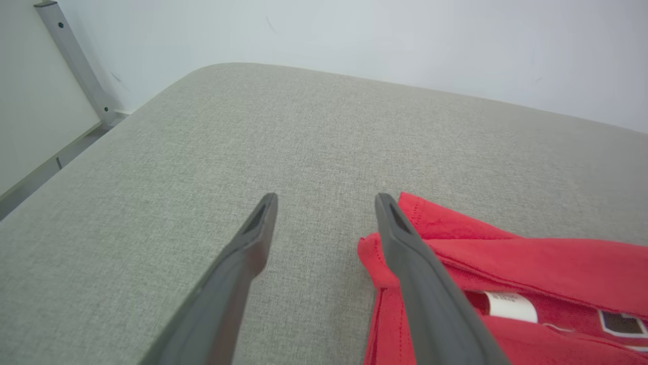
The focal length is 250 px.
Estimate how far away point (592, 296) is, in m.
0.134
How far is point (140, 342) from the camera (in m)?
0.127
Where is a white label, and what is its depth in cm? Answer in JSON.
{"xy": [512, 305], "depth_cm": 12.7}
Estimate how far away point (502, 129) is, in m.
0.283
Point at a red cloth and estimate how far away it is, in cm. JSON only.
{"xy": [579, 277], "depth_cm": 14.1}
